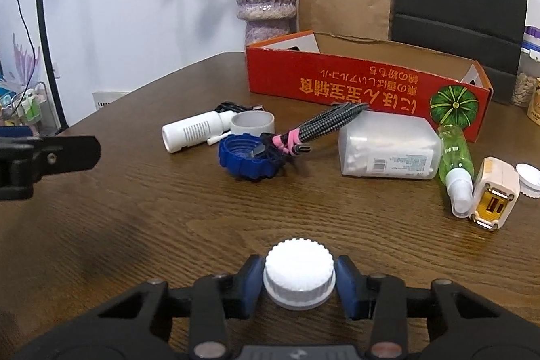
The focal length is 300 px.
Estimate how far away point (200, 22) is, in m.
0.737
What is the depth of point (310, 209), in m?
0.223
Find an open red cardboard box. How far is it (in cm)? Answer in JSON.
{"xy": [364, 81], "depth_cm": 34.8}
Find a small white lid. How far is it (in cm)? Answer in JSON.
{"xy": [533, 180], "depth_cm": 23.5}
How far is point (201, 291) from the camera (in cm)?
8.4
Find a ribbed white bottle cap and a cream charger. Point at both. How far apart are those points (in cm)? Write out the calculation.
Ribbed white bottle cap: at (299, 273), depth ≈ 14.0 cm
Cream charger: at (495, 192), depth ≈ 19.0 cm
Offset across the image ≈ 15.0 cm
Depth offset = 19.0 - 14.0 = 5.0 cm
Total distance = √(offset across the image² + depth offset²) = √(15.0² + 5.0²) = 15.8 cm
